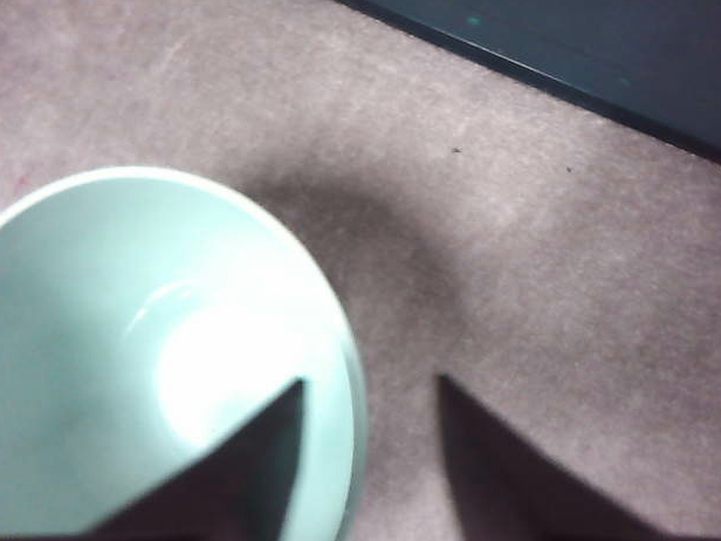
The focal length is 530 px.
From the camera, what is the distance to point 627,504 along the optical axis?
0.482ft

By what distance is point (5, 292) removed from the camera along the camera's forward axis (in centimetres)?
14.3

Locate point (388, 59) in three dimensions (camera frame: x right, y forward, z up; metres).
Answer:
(0.009, 0.175, 0.070)

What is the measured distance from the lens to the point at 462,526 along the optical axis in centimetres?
10.1

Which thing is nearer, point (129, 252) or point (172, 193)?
point (172, 193)

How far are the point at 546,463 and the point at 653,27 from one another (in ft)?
0.449

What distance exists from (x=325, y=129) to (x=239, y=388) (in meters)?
0.090

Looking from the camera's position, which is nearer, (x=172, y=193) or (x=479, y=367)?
(x=172, y=193)

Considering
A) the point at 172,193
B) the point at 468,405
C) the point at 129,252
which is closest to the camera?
the point at 468,405

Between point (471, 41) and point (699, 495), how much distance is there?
0.479 feet

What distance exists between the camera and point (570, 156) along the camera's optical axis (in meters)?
0.159

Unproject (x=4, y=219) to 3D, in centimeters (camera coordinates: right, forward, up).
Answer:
(-8.8, 13.1, 1.3)

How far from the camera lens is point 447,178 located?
167 millimetres

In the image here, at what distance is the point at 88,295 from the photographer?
0.161 m

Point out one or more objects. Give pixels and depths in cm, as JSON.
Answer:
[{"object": "bowl", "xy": [125, 374], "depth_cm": 17.7}]

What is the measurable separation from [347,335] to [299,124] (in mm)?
93

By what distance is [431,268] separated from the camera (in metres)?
0.165

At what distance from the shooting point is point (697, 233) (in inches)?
5.89
